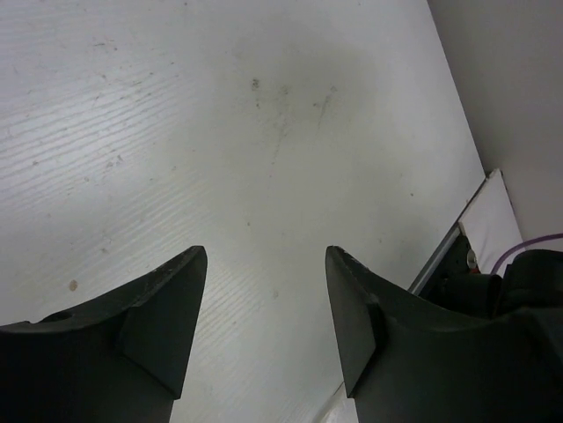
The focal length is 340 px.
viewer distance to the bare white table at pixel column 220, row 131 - 25.9 cm
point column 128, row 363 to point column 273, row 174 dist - 22.5 cm
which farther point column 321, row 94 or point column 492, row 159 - Point column 492, row 159
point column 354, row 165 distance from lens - 35.6 cm
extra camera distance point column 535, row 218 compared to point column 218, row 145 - 34.6 cm
